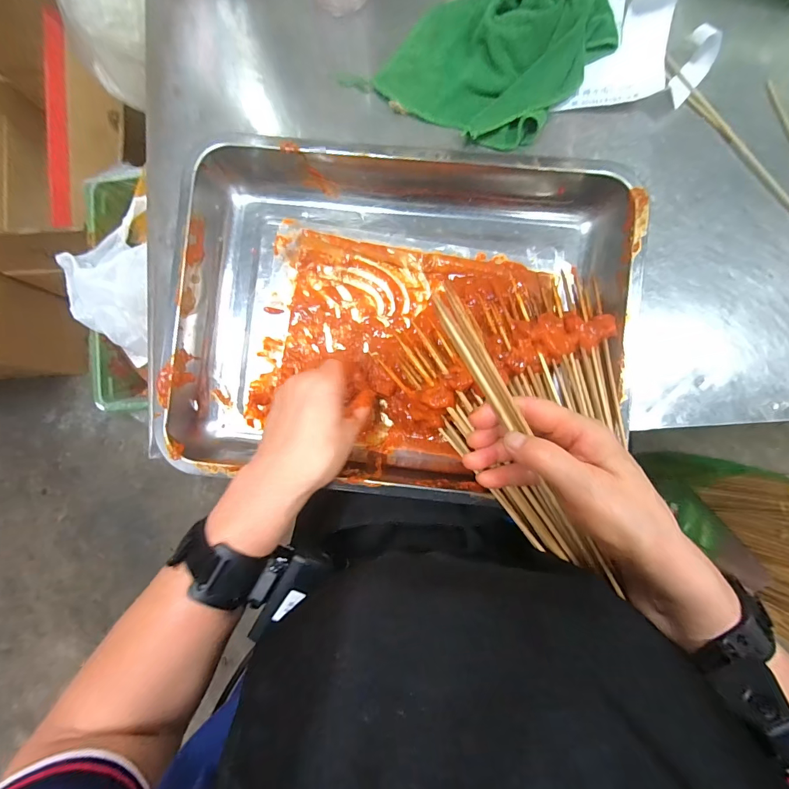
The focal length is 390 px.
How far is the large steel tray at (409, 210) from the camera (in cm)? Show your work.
Opposite edges: (149, 343), (622, 340)
Actual size ≈ 42.3 cm
Apparent size = sqrt((622 - 149)^2 + (343 - 340)^2) = 473 px
Depth = focal length * actual size / apparent size = 390 * 42.3 / 473 = 34.9 cm
